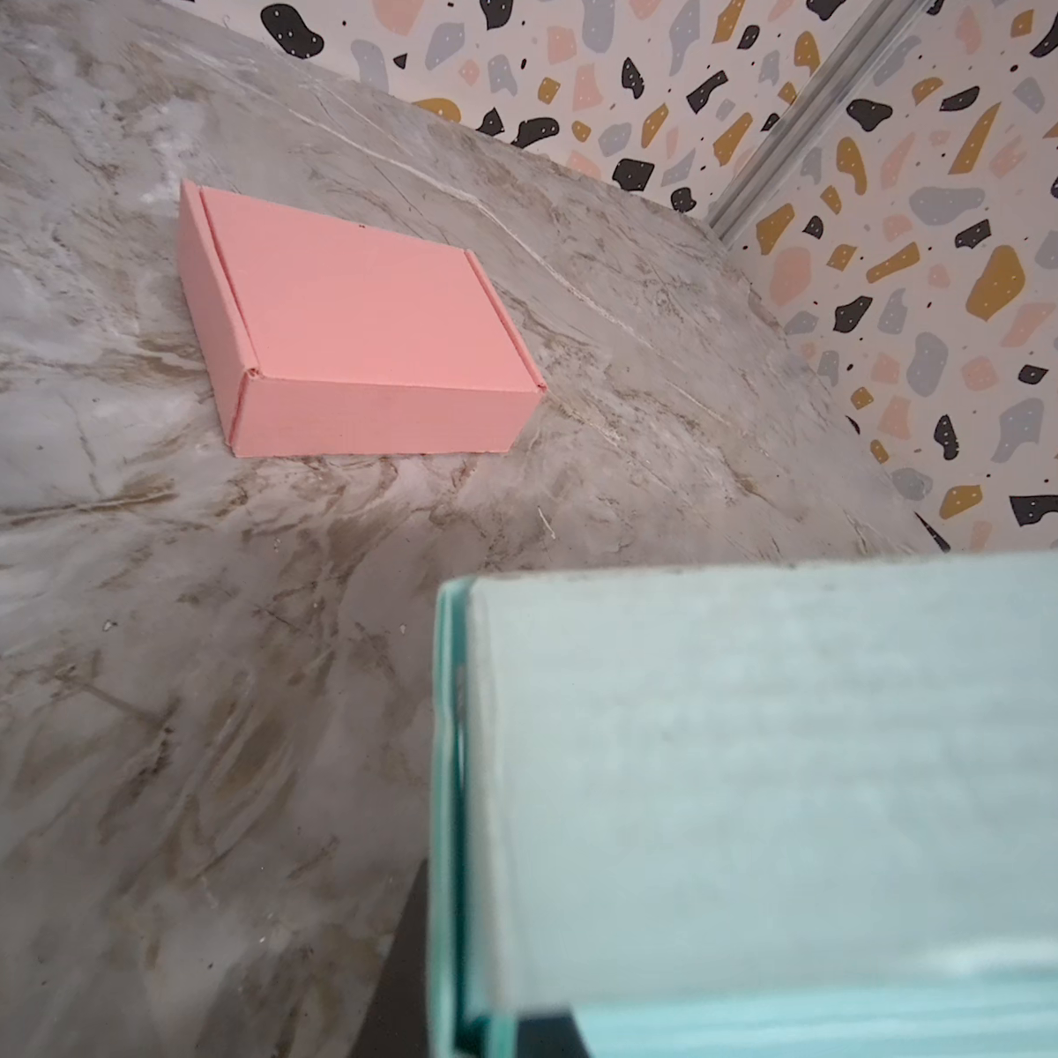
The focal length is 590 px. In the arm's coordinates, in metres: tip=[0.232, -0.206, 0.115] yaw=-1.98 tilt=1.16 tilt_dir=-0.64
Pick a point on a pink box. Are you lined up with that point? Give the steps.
Pink box: pixel (361, 346)
Spot straight below the gripper: (280, 960)
Offset right in the picture ~ -0.013 m, ignoring height (the point only appears right of the landing spot because of the viewpoint)
Offset up in the picture ~ 0.201 m
Picture right, in the arm's axes = (cos(yaw), sin(yaw)) = (cos(-1.98), sin(-1.98)) = (-0.398, -0.917)
Picture up, in the arm's axes = (-sin(yaw), cos(yaw)) = (0.917, -0.398)
Move = offset right * picture right + offset up * picture up = -0.013 * (-0.398, -0.917) + 0.201 * (0.917, -0.398) = (0.189, -0.068) m
New position = tip + move = (0.232, -0.206) + (0.189, -0.068) = (0.421, -0.274) m
Distance to move = sqrt(0.189**2 + (-0.068)**2) = 0.201 m
Lined up (within 0.02 m)? 0.201 >= 0.02, so no
